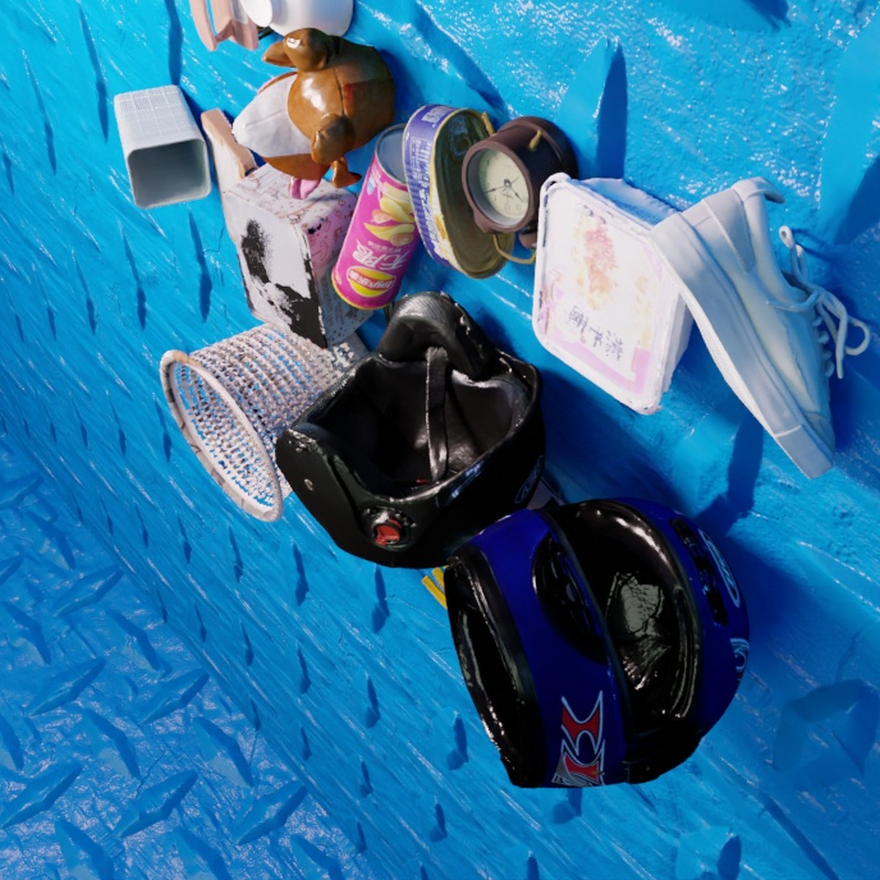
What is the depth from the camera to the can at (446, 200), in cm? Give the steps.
Edges: (440, 104), (476, 279)
Physical span parallel to the image plane: about 15.0 cm
Apparent span = sqrt((476 - 440)^2 + (279 - 104)^2) = 179 px
Focal length: about 1170 px
Depth = focal length * physical span / apparent span = 1170 * 15.0 / 179 = 98.0 cm
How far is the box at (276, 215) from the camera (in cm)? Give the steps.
Edges: (202, 114), (344, 340)
Physical span parallel to the image plane: about 29.5 cm
Apparent span = sqrt((344 - 202)^2 + (340 - 114)^2) = 267 px
Depth = focal length * physical span / apparent span = 1170 * 29.5 / 267 = 129.3 cm
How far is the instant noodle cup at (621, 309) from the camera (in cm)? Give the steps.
Edges: (620, 179), (620, 402)
Physical span parallel to the image plane: about 17.0 cm
Apparent span = 402 - 179 = 223 px
Depth = focal length * physical span / apparent span = 1170 * 17.0 / 223 = 89.2 cm
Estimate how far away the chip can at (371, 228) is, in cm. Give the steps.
Edges: (403, 126), (344, 301)
Physical span parallel to the image plane: about 17.3 cm
Apparent span = sqrt((403 - 344)^2 + (301 - 126)^2) = 185 px
Depth = focal length * physical span / apparent span = 1170 * 17.3 / 185 = 109.4 cm
